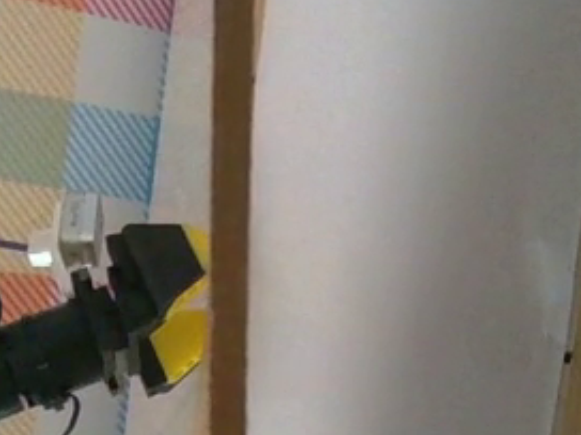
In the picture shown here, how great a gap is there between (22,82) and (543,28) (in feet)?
1.87

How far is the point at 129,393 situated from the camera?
846 millimetres

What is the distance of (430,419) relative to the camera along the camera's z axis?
1.280ft

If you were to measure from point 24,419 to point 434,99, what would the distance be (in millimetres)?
562

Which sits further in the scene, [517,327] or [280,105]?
[280,105]

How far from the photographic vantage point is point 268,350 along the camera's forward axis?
0.54 m

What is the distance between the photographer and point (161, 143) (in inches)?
31.56

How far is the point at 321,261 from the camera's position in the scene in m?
0.50

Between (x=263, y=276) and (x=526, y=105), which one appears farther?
(x=263, y=276)

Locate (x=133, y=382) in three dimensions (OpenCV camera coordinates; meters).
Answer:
(-0.150, 0.158, 0.783)

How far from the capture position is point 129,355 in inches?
19.69

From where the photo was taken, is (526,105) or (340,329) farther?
(340,329)

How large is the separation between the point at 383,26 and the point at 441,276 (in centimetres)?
15.5

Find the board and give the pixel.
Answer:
[231, 239]

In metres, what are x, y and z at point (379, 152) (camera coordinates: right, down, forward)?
(0.046, -0.034, 0.467)

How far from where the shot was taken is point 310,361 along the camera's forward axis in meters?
0.49

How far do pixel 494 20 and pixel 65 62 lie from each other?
53.4 centimetres

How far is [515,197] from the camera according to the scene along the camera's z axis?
0.37 m
